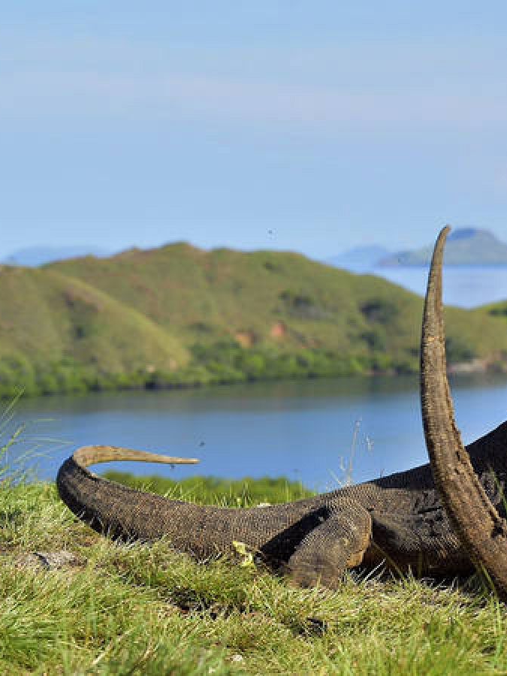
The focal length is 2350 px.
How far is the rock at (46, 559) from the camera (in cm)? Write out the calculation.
Edges: (17, 563), (82, 560)
Real span ~ 38.8 cm
Span in the image = sqrt((82 - 17)**2 + (563 - 560)**2) = 65 px
Depth = focal length * real span / span in the image = 2350 * 38.8 / 65 = 1402.8 cm
